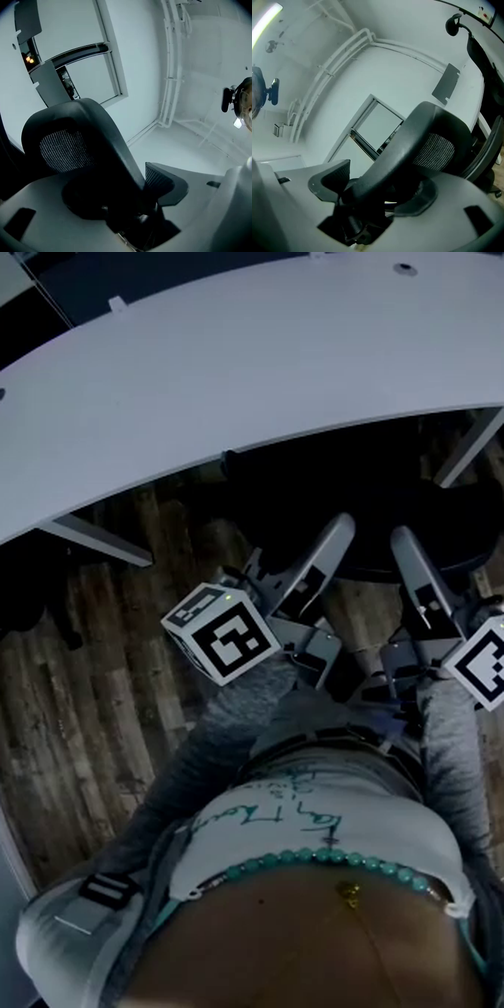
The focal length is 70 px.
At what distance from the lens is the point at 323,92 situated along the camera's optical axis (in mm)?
1546

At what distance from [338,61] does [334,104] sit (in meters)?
0.959

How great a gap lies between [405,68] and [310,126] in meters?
2.604

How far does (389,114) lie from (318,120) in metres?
1.657

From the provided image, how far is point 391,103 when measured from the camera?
112.9 centimetres

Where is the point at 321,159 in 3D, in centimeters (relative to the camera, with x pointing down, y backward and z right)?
(78.5, -137.7, -130.2)

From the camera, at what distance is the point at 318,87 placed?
1.218m

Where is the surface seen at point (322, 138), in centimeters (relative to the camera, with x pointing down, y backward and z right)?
(27.7, -141.3, -124.3)

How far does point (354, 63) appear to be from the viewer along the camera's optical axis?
1.397 m

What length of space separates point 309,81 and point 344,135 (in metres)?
1.562

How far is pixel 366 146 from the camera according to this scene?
4.412 ft

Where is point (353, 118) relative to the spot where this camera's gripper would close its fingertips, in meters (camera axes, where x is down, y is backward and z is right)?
(-0.191, -1.192, -0.437)

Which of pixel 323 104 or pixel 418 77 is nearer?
pixel 418 77

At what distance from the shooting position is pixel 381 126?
132.0cm

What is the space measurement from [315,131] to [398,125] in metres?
1.910

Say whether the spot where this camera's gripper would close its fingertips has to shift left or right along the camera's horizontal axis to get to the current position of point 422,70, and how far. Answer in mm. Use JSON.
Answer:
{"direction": "right", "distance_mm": 824}

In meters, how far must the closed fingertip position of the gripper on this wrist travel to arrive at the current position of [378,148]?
1.241

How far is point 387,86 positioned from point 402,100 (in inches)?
14.25

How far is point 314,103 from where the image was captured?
4.399 feet

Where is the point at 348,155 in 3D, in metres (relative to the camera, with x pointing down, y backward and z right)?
(0.609, -1.380, -0.599)

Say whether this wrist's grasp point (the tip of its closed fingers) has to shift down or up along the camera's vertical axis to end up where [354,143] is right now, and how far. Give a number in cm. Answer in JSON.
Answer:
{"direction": "down", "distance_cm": 30.1}

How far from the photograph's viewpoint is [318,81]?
1.164 meters

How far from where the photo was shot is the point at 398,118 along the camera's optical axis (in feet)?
4.133
